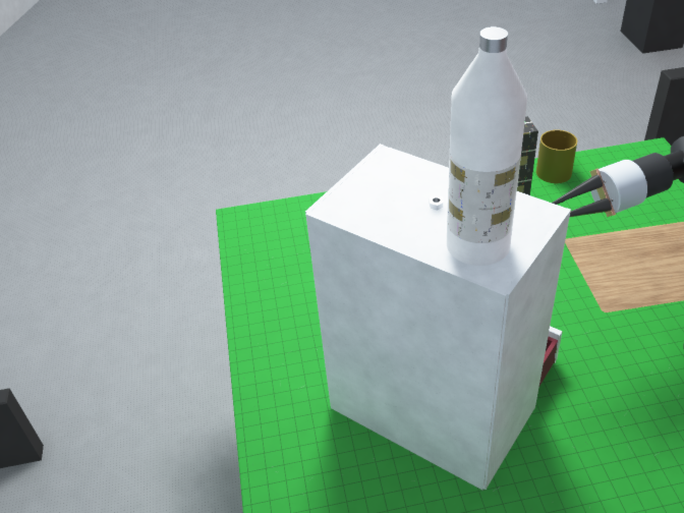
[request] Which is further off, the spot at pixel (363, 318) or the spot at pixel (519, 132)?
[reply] the spot at pixel (363, 318)
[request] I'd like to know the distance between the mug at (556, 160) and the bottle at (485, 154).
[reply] 1.03m
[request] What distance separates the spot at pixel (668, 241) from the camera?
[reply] 1.70m
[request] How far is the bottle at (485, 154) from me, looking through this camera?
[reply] 0.88m
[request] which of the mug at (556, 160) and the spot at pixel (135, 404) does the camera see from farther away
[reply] the spot at pixel (135, 404)
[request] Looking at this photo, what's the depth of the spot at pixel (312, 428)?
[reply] 1.40m
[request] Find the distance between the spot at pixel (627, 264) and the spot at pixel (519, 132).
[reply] 0.90m
